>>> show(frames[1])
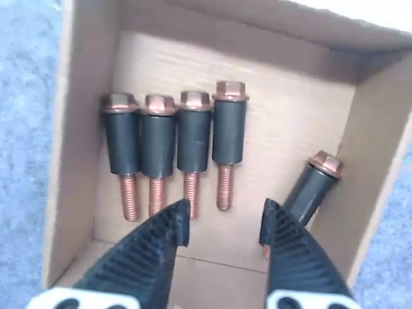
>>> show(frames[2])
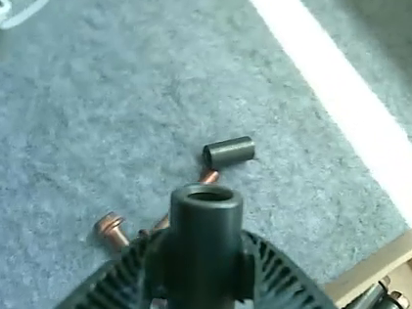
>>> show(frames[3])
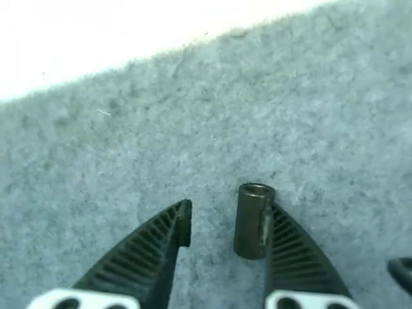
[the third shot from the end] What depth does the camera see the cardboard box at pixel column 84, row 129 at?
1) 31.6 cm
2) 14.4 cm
2) 14.4 cm
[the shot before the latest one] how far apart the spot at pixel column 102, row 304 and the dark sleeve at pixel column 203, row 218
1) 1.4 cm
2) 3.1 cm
2) 3.1 cm
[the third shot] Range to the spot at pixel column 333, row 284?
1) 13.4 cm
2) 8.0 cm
2) 8.0 cm
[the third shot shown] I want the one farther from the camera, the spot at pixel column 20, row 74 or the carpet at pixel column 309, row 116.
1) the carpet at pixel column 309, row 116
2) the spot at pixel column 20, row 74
2) the spot at pixel column 20, row 74
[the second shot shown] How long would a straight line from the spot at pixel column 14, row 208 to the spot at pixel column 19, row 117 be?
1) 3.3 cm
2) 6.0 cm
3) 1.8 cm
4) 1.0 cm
2) 6.0 cm
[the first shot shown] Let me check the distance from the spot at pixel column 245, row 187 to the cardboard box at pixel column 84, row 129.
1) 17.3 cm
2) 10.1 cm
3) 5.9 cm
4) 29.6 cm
2) 10.1 cm
